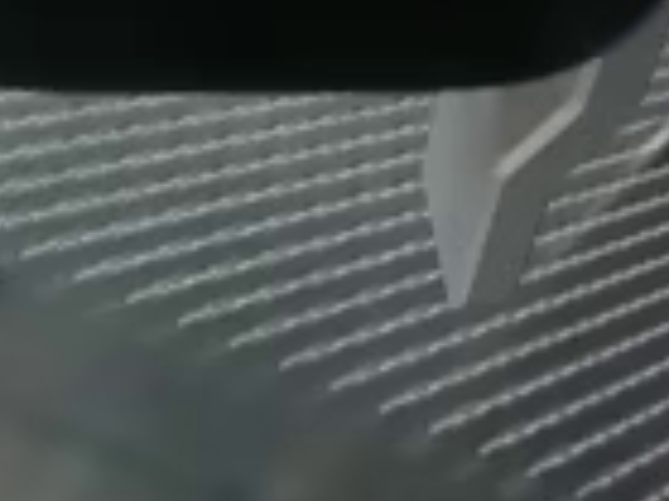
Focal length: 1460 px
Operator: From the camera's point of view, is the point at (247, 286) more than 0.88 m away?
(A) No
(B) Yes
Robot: A
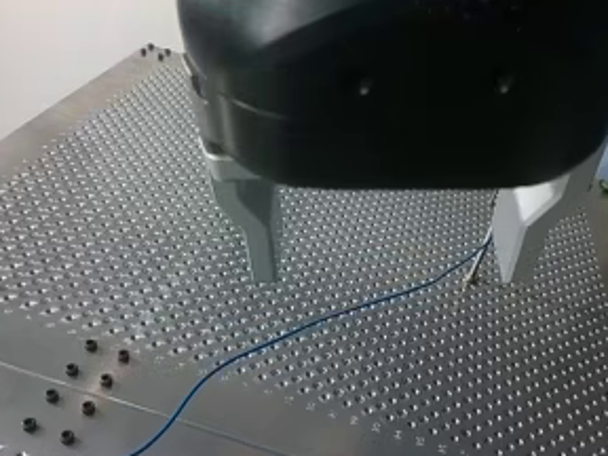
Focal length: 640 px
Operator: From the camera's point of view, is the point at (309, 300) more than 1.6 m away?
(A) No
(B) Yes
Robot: A
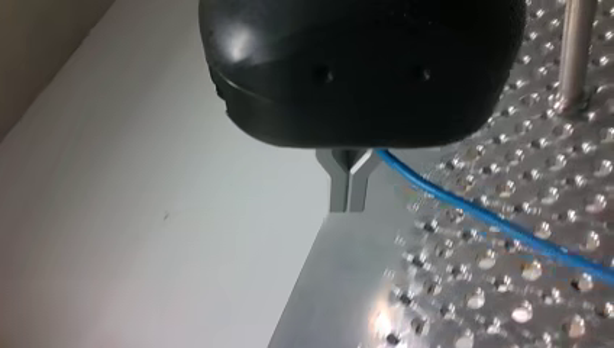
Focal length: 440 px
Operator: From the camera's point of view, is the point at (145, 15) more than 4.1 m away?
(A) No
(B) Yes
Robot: A
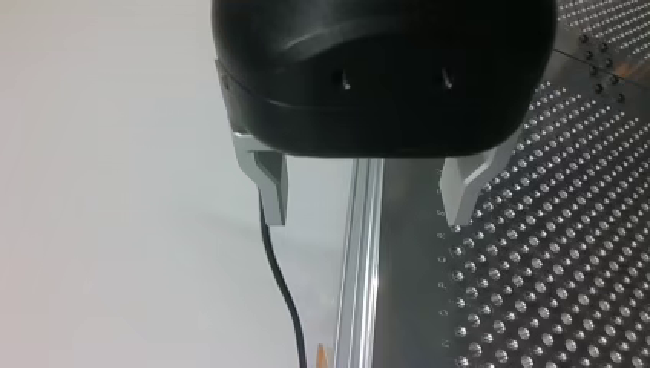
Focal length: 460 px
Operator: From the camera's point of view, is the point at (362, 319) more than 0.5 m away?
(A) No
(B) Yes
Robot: A
